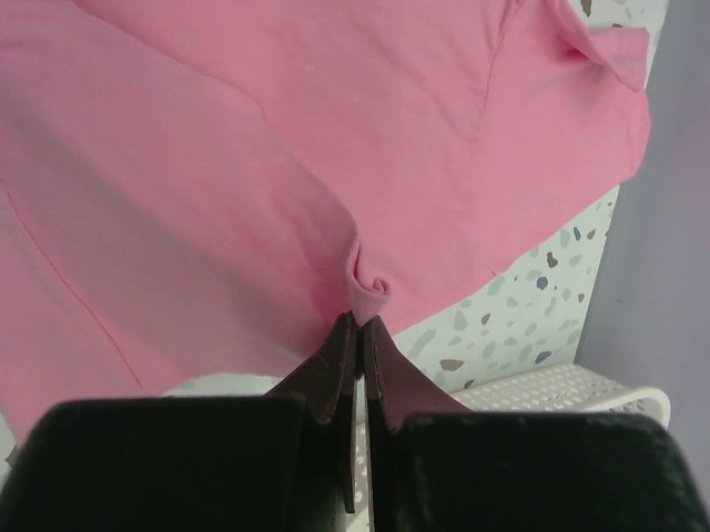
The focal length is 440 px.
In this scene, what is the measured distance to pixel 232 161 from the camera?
221 mm

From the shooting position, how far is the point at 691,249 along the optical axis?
38.1 cm

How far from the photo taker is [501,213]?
1.137 ft

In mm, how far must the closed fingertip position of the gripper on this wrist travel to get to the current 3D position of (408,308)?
195

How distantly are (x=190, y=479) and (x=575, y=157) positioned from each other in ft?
1.29

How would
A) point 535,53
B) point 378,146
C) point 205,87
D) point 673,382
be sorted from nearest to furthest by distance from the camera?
1. point 205,87
2. point 378,146
3. point 535,53
4. point 673,382

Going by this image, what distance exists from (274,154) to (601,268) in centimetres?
35.1

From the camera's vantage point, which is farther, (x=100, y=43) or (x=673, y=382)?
(x=673, y=382)

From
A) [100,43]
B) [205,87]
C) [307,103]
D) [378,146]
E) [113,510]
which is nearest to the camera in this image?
[113,510]

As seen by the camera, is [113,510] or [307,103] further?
[307,103]

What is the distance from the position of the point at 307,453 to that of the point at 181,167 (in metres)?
0.20

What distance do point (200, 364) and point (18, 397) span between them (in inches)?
3.64

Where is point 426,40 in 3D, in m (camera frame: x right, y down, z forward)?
(0.039, -0.144, 0.268)

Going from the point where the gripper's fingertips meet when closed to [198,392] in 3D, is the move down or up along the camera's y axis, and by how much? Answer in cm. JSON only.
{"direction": "down", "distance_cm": 6.3}

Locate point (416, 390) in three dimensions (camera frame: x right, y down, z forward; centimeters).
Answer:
(1.0, 2.3, 8.4)

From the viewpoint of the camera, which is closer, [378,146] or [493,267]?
[378,146]

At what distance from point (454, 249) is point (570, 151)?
0.425ft

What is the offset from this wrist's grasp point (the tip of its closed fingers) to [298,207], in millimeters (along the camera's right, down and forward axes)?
(-32, -51, 73)

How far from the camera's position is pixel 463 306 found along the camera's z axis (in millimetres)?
369

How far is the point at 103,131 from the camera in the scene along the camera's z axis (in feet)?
0.63

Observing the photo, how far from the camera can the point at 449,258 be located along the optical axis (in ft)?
1.11

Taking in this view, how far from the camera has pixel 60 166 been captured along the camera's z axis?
19.3 centimetres

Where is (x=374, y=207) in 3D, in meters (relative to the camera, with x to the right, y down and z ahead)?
(0.007, -0.044, 0.296)

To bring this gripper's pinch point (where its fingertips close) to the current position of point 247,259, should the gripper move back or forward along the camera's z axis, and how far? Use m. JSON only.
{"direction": "forward", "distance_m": 0.064}

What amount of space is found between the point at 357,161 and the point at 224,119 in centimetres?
8.8

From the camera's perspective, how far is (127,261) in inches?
8.43

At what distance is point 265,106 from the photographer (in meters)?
0.24
